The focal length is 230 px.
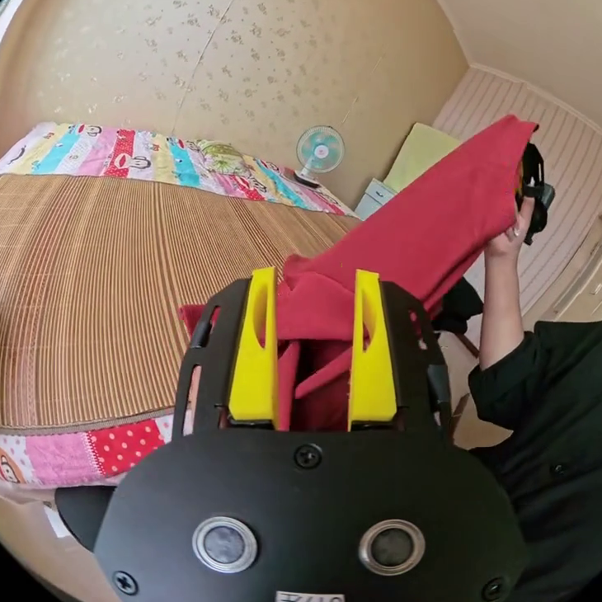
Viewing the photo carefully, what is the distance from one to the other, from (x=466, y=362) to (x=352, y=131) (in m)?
3.06

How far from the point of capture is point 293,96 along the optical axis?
1427 mm

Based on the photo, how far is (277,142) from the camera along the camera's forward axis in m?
1.69

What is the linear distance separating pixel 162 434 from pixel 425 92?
3460 mm

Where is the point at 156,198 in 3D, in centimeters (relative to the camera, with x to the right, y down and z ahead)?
(-55.8, -37.0, 73.7)

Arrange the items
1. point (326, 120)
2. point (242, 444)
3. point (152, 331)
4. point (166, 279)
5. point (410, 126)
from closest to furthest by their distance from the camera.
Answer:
point (242, 444) < point (152, 331) < point (166, 279) < point (326, 120) < point (410, 126)

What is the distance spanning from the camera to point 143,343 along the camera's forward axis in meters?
0.40

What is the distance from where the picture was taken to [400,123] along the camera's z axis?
2035 millimetres

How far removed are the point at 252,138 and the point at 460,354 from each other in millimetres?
3342

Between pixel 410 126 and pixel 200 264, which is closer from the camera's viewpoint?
pixel 200 264

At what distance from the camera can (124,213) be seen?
602 mm

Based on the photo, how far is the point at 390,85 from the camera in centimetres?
160.5

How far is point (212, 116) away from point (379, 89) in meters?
1.66

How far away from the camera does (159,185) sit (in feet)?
2.63

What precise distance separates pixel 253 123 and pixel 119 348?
6.056ft

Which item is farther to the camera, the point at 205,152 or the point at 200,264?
the point at 205,152

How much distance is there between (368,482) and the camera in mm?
44

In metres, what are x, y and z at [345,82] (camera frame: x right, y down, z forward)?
(0.355, -1.927, 1.459)

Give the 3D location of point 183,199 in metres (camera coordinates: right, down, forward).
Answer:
(-0.483, -0.395, 0.821)

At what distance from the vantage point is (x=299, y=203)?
55.00 inches

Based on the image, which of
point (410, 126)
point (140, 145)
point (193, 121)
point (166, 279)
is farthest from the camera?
point (410, 126)

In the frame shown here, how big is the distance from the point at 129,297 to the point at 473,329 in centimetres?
342.0

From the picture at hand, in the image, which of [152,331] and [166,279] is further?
[166,279]
